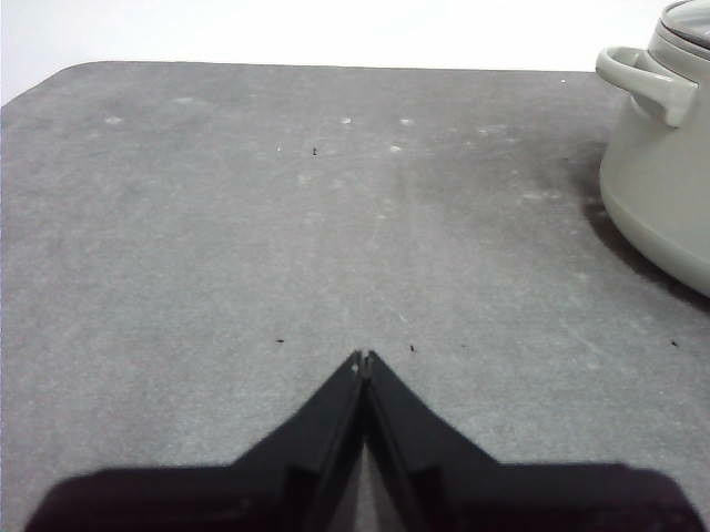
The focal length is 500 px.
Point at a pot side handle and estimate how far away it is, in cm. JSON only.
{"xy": [629, 69], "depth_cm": 28.7}
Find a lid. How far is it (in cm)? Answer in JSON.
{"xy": [686, 19], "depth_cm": 31.9}
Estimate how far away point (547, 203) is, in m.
0.409
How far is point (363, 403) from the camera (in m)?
0.113
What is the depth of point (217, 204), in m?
0.395
